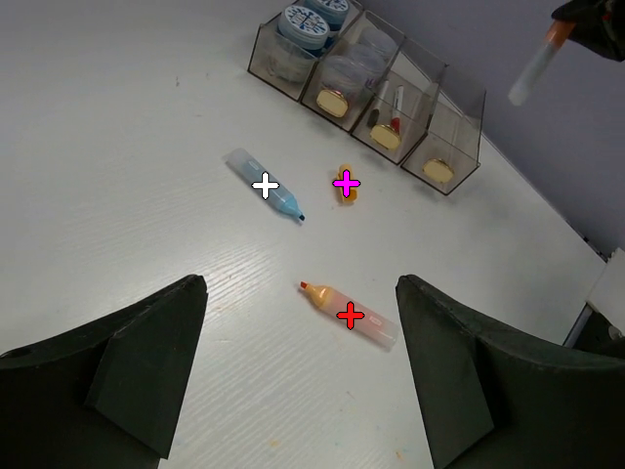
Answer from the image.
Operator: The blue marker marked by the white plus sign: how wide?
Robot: Maybe 25 mm.
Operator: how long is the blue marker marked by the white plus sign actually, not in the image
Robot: About 104 mm.
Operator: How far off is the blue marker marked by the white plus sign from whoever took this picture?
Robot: Approximately 388 mm.
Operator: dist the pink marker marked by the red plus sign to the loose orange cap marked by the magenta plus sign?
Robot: Roughly 155 mm in a straight line.
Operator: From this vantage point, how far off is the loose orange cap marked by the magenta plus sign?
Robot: About 429 mm.
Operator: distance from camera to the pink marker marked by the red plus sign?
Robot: Close to 348 mm.
